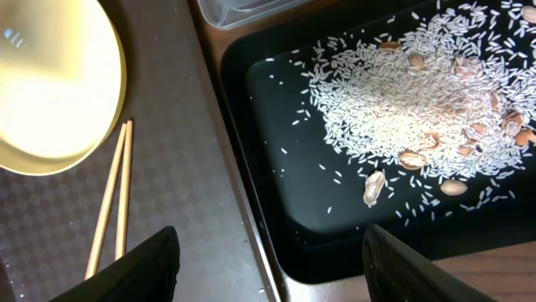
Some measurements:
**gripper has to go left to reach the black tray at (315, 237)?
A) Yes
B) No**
B)

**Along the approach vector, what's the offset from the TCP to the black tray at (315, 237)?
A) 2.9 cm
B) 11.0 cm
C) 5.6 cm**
B)

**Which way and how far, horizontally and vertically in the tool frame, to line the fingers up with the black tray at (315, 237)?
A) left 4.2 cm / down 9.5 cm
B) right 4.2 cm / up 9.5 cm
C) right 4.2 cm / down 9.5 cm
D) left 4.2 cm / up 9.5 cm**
C)

